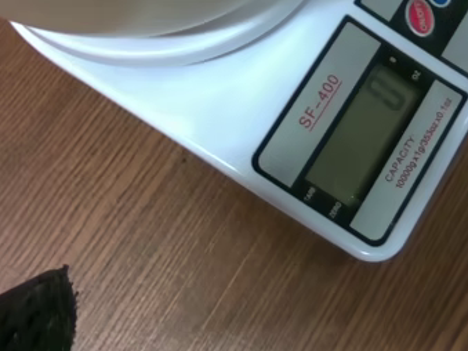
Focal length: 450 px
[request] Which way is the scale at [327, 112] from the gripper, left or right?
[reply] Aligning the TCP with the scale requires a shift to the right.
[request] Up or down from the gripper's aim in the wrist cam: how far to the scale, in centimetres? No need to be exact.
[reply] In the wrist view, the vertical jog that puts the tool tip in line with the scale is 1 centimeter up.
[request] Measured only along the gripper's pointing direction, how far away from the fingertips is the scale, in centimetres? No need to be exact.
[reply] Only counting the approach direction, the scale is forward of the fingertip plane by 8 centimeters.
